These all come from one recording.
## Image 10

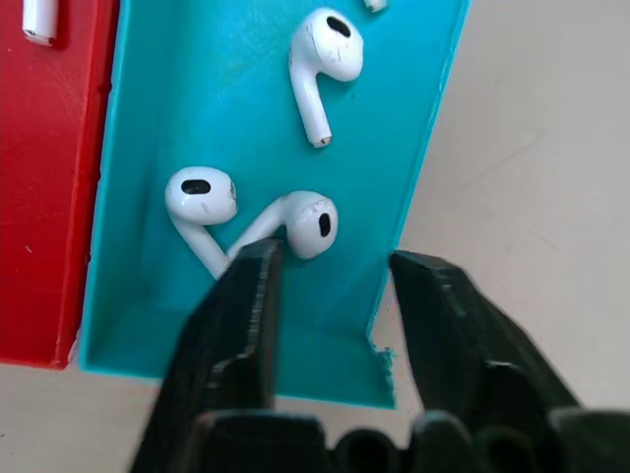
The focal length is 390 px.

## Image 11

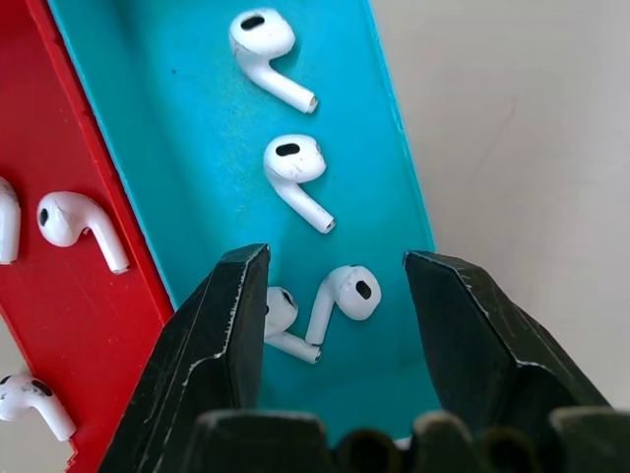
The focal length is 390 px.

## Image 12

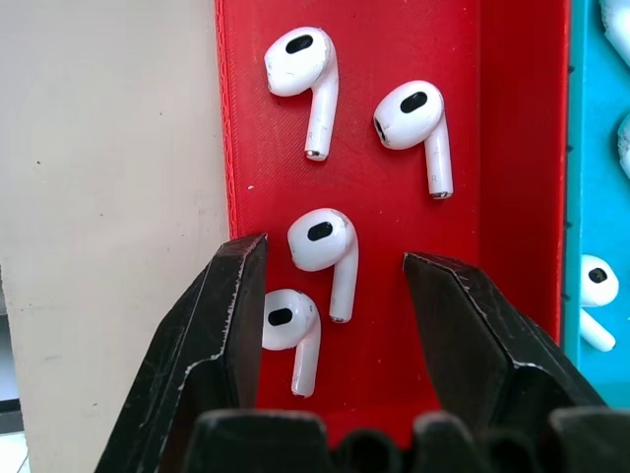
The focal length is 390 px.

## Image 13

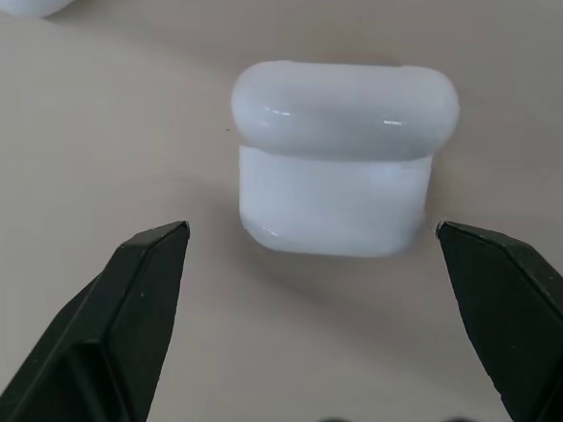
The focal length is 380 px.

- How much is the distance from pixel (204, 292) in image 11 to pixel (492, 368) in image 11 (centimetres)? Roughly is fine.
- 5 centimeters.
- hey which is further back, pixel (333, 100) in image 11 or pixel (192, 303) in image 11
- Pixel (333, 100) in image 11.
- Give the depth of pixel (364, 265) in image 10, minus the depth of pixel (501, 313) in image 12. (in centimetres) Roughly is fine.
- 5 centimeters.
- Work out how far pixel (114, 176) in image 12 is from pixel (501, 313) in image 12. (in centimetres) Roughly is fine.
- 10 centimeters.
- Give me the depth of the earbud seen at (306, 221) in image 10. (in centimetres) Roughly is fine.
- 10 centimeters.
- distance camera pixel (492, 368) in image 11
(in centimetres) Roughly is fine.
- 7 centimeters.
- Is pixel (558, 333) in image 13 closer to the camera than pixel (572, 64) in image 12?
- Yep.
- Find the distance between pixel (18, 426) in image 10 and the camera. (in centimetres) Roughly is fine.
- 11 centimeters.
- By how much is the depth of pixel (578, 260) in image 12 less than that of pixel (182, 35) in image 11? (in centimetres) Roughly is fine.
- 4 centimeters.
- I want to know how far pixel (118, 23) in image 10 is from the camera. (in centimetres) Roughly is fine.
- 8 centimeters.
